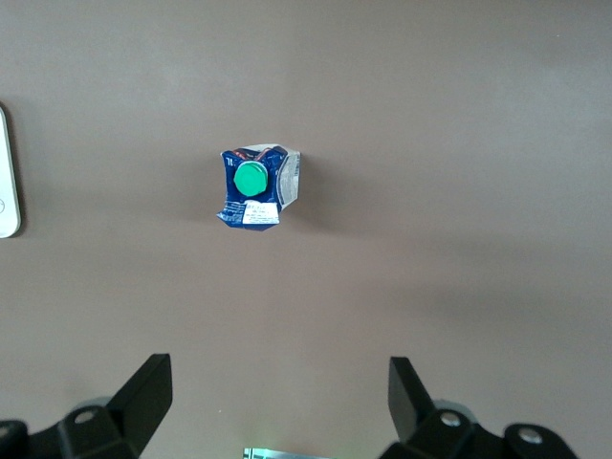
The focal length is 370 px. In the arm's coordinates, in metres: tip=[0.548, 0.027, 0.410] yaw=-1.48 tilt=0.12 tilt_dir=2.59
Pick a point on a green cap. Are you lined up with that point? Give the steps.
Green cap: pixel (250, 179)
Spot straight below the gripper: (317, 213)
Error right in the image ≈ -0.058 m
Error up in the image ≈ 0.068 m
Image right, in the arm's axes = (cos(yaw), sin(yaw)) = (cos(-1.48), sin(-1.48)) = (0.091, -0.996)
Image up, in the arm's axes = (-sin(yaw), cos(yaw)) = (0.996, 0.091)
Move = error right × image right + error up × image up = -0.058 × (0.091, -0.996) + 0.068 × (0.996, 0.091) = (0.062, 0.064) m
New position = tip + move = (0.548, 0.027) + (0.062, 0.064) = (0.610, 0.091) m
Length of the move = √(0.062² + 0.064²) = 0.089 m
Lined up (within 0.02 m)? 0.089 ≥ 0.02, so no
